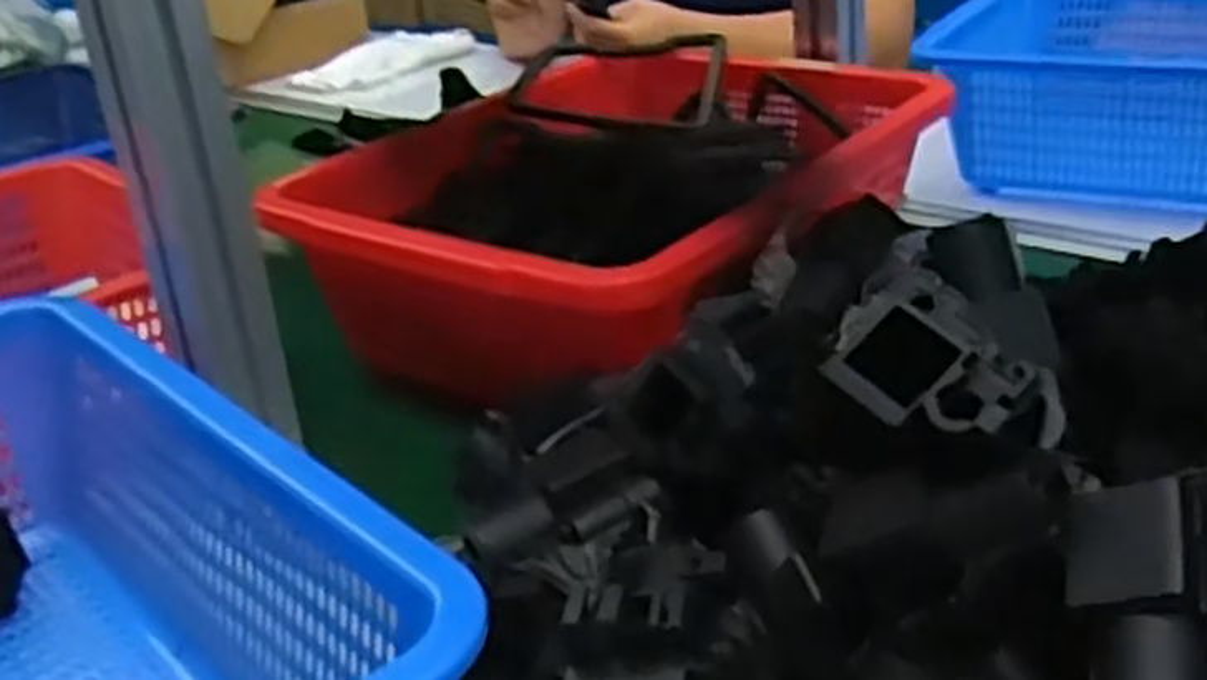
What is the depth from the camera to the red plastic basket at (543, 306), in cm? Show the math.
Opposite edges: (337, 328), (945, 79)
Actual size across the line of sight ≈ 42.2 cm
Size in pixels = √((945 - 337)² + (328 - 79)²) = 657 px
Focal length ≈ 1260 px
Distance from the camera = focal length × actual size / size in pixels = 1260 × 42.2 / 657 = 80.9 cm
